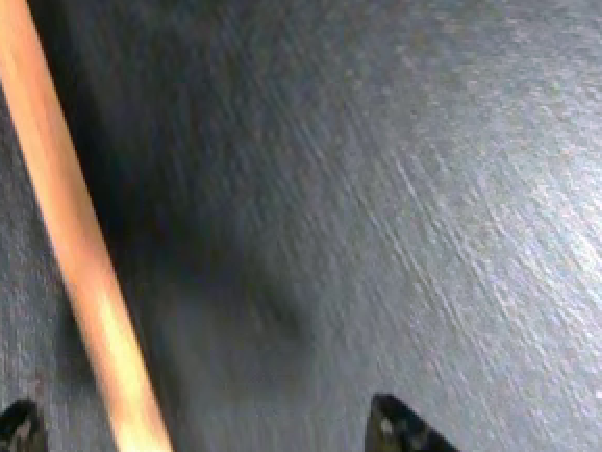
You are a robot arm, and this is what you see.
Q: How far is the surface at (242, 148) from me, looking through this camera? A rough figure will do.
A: 4 inches
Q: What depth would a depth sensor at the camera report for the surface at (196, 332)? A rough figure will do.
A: 4 inches
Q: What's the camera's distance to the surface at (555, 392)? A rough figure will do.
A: 5 inches
